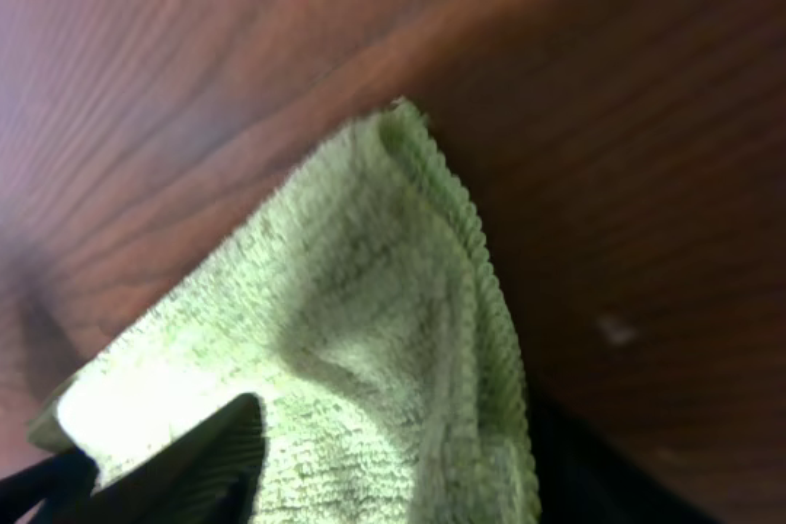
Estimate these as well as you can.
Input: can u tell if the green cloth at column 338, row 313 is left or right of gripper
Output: For the green cloth at column 338, row 313, it's left.
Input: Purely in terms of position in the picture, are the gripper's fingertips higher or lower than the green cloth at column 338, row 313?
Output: The gripper's fingertips are lower in the picture.
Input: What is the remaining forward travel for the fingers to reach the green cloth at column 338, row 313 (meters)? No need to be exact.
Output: 0.02 m along the approach axis.
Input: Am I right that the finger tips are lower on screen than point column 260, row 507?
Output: No.
